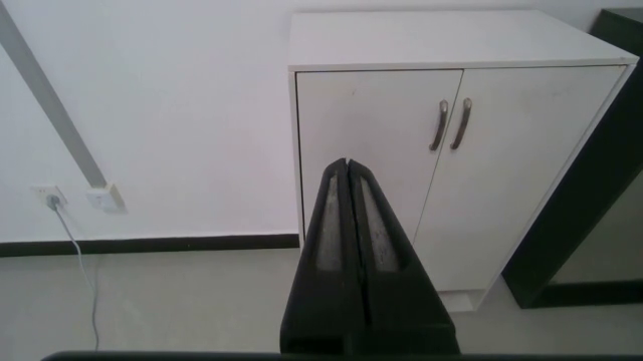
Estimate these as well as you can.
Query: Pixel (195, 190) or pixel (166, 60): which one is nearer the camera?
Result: pixel (166, 60)
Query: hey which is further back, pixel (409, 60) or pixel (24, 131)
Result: pixel (24, 131)
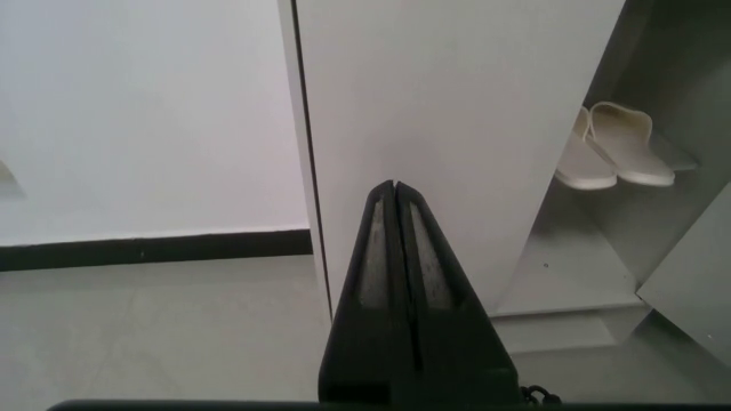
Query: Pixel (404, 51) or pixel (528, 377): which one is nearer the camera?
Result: pixel (404, 51)
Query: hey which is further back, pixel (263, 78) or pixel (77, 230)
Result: pixel (77, 230)
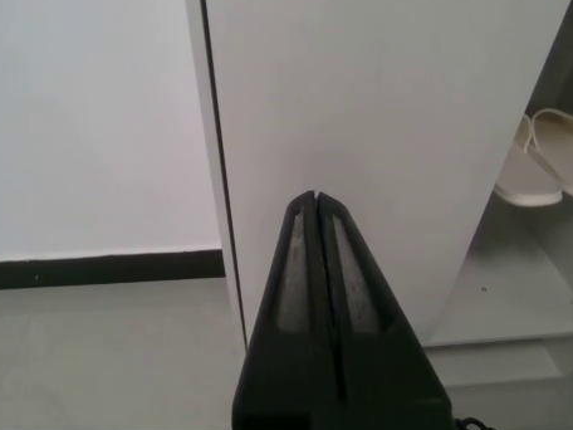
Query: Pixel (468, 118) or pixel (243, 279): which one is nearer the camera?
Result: pixel (468, 118)
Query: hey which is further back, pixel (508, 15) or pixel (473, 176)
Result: pixel (473, 176)
